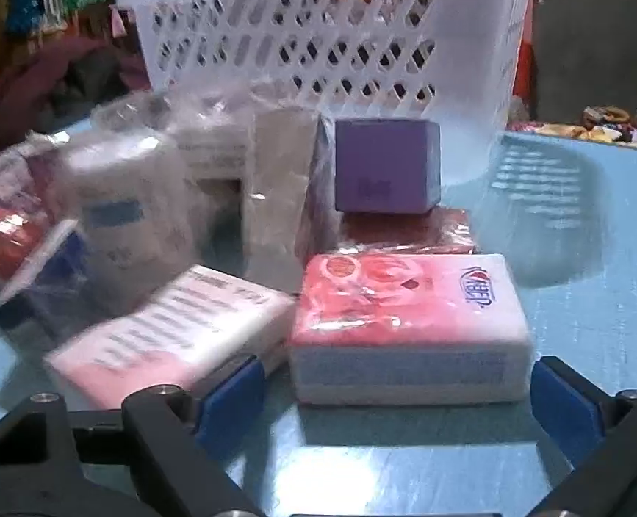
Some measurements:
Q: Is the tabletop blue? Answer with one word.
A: Yes
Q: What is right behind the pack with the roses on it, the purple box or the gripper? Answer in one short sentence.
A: The purple box is right behind the pack with the roses on it.
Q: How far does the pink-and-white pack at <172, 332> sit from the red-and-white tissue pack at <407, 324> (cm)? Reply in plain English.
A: The distance of the red-and-white tissue pack at <407, 324> from the pink-and-white pack at <172, 332> is about 7.2 centimetres.
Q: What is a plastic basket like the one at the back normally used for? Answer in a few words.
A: Holding or carrying things
